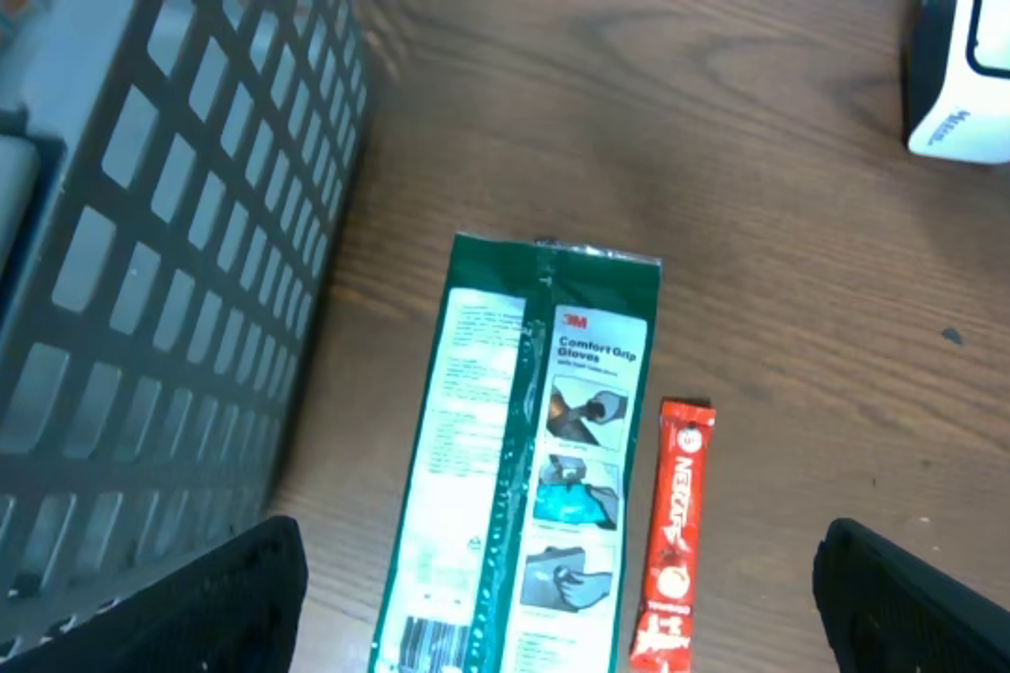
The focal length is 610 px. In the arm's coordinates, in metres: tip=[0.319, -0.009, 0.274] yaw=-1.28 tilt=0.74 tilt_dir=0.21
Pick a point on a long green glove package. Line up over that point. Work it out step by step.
Long green glove package: pixel (504, 586)
Spot straight below the gripper: (517, 520)
Error right in the image ≈ -0.006 m
Error up in the image ≈ -0.036 m
Image right, in the arm's axes = (cos(yaw), sin(yaw)) = (cos(-1.28), sin(-1.28)) = (0.287, -0.958)
Image up, in the arm's axes = (-sin(yaw), cos(yaw)) = (0.958, 0.287)
Move = error right × image right + error up × image up = -0.006 × (0.287, -0.958) + (-0.036) × (0.958, 0.287) = (-0.036, -0.005) m
Goal = tip + move = (0.319, -0.009) + (-0.036, -0.005) = (0.283, -0.014) m
Distance to move = √((-0.036)² + (-0.005)²) = 0.036 m
Lined up already (within 0.02 m)? 0.036 ≥ 0.02, so no
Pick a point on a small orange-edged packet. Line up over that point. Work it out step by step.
Small orange-edged packet: pixel (691, 447)
Spot straight below the gripper: (517, 520)
Error right in the image ≈ 0.105 m
Error up in the image ≈ 0.044 m
Image right, in the arm's axes = (cos(yaw), sin(yaw)) = (cos(-1.28), sin(-1.28)) = (0.287, -0.958)
Image up, in the arm's axes = (-sin(yaw), cos(yaw)) = (0.958, 0.287)
Move = error right × image right + error up × image up = 0.105 × (0.287, -0.958) + 0.044 × (0.958, 0.287) = (0.072, -0.088) m
Goal = tip + move = (0.319, -0.009) + (0.072, -0.088) = (0.391, -0.097) m
Distance to move = √(0.072² + (-0.088)²) = 0.114 m
Lined up already (within 0.02 m)? 0.114 ≥ 0.02, so no
